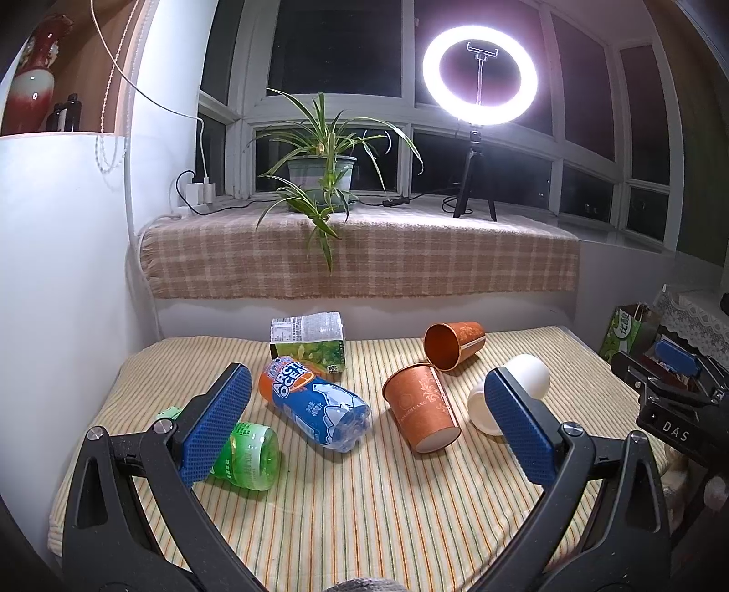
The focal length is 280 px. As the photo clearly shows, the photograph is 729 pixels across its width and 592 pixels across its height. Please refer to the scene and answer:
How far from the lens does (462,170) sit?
117.4 centimetres

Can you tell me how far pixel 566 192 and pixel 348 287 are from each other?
4.918ft

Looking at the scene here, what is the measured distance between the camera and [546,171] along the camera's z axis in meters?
1.203

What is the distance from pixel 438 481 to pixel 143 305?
1.881 feet

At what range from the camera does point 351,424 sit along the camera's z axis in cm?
24.2

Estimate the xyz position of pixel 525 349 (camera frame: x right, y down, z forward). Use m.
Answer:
(0.287, 0.109, 0.439)

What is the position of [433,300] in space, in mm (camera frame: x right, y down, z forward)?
(124, 22, 506)

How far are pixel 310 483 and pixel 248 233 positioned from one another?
1.210 feet

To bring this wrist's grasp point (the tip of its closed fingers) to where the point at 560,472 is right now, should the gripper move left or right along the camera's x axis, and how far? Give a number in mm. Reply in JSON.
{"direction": "right", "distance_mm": 49}

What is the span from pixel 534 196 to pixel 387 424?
1.458 meters

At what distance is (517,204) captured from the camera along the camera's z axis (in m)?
1.263

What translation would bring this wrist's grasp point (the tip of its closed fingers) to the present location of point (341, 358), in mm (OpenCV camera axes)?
(-30, 52, 214)

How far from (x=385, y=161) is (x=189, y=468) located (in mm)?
1252

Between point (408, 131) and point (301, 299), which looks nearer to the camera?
point (301, 299)

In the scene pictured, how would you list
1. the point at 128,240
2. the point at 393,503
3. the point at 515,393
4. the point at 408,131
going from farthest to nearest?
1. the point at 408,131
2. the point at 128,240
3. the point at 393,503
4. the point at 515,393

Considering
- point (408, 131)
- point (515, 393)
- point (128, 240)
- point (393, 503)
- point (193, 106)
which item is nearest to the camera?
point (515, 393)

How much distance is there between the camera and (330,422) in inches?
9.14

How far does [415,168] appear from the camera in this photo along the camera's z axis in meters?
1.142

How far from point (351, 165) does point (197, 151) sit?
1.552 feet

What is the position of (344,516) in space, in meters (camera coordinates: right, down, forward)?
(-0.019, 0.198, 0.185)

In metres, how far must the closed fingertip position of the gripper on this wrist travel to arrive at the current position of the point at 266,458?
0.158

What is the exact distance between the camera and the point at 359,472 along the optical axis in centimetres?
23.2

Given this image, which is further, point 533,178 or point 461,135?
point 533,178

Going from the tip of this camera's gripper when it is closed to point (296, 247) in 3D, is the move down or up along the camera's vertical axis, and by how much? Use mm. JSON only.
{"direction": "up", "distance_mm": 102}

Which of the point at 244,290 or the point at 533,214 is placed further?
the point at 533,214

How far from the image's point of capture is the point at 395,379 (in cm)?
29.2

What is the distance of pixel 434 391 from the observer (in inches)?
10.59
